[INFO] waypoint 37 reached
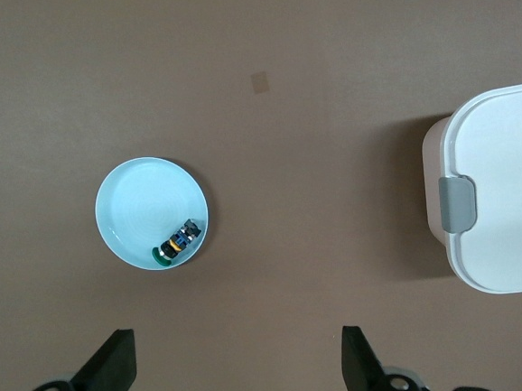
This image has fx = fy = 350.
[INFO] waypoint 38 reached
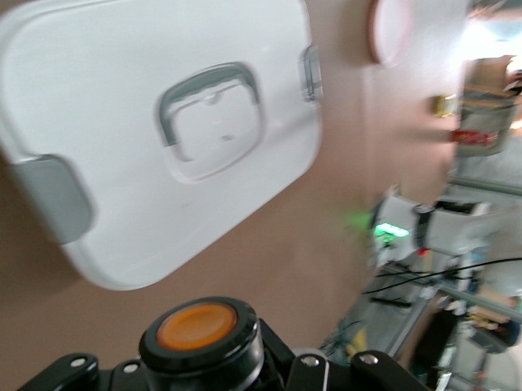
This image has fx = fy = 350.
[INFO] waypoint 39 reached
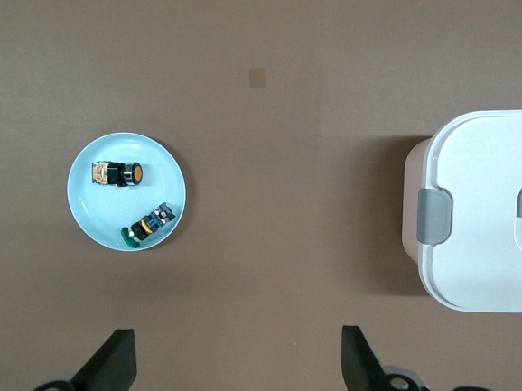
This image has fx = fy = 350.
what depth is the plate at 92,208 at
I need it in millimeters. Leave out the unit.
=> 562
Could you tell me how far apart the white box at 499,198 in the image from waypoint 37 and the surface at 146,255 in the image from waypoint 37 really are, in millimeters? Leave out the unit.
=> 510
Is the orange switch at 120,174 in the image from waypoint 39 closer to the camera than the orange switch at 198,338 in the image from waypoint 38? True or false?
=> False.
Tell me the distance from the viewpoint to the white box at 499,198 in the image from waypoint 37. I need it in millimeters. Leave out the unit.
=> 388
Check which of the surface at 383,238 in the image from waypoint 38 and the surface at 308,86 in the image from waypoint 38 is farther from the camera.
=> surface at 383,238 in the image from waypoint 38
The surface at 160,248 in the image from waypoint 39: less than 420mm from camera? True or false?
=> False.
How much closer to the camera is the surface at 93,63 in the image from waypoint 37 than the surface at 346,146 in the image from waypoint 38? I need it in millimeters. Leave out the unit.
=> 274
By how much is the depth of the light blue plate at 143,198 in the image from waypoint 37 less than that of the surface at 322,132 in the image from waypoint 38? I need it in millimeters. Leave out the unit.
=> 167
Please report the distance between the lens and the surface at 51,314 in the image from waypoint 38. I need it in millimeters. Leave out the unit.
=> 412
